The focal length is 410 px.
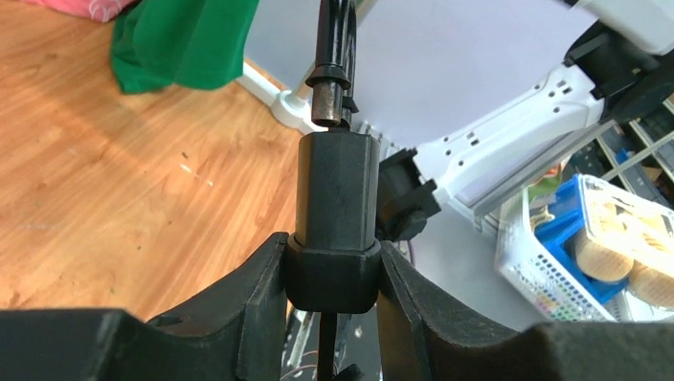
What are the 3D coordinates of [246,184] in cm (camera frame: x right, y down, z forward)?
(-11.3, -0.8, 51.6)

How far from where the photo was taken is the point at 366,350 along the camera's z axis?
46.2 centimetres

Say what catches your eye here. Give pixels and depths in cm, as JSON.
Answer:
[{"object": "black padlock", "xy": [335, 190], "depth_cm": 11.4}, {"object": "black shackle", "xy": [335, 37], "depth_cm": 12.2}]

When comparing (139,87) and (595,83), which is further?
(139,87)

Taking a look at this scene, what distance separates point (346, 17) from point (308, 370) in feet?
1.209

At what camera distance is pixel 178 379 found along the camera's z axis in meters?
0.050

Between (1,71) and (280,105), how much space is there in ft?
1.095

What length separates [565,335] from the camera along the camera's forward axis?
0.034 m

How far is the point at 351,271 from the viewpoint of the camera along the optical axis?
10.9 cm

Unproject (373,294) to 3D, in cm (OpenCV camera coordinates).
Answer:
(1.0, 2.8, 11.3)

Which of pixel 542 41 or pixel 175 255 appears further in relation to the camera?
pixel 542 41

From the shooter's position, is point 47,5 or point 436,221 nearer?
point 47,5

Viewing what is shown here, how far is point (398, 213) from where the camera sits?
46.0cm

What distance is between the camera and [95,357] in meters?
0.033

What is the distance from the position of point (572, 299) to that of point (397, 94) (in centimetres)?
46.5

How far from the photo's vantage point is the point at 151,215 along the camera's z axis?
1.346ft

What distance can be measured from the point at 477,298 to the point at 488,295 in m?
0.039

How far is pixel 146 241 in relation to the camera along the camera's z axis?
1.278 ft
